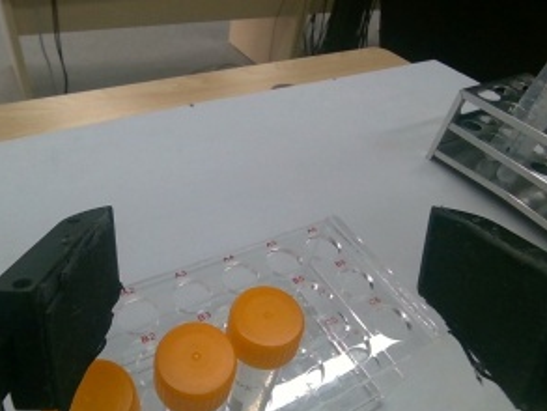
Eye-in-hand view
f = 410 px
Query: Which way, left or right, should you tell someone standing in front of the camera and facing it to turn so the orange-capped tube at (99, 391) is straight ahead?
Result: right
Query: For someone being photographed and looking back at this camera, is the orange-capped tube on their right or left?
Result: right
